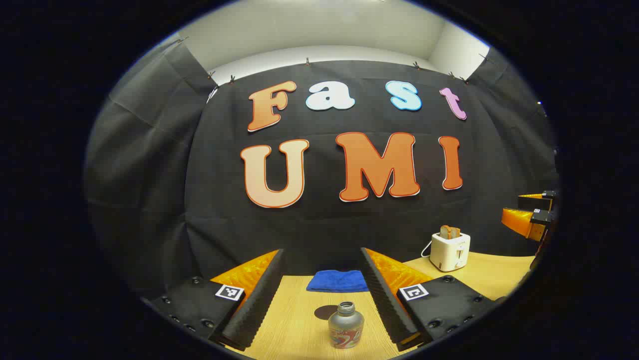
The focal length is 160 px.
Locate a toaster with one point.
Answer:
(449, 250)

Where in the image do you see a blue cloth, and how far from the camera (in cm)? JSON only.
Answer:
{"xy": [337, 280], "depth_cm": 50.2}

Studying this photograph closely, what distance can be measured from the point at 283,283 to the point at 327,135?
727 millimetres

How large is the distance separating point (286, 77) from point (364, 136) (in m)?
0.540

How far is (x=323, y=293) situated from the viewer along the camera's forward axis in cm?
45.0

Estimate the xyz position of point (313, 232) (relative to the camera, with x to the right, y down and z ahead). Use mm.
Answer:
(-28, 219, 604)

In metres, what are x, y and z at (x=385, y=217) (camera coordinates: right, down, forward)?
(0.269, 0.158, 0.605)

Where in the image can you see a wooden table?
(300, 320)

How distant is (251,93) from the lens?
0.642 m

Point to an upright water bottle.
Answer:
[346, 326]

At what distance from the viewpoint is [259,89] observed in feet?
2.107

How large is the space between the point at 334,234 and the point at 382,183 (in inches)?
11.80

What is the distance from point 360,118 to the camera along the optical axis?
0.622 metres

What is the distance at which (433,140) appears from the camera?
61.4cm

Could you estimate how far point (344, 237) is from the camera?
60.3 centimetres

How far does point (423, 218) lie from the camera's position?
597 mm

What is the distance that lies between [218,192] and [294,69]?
31.61 inches

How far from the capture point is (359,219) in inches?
23.82
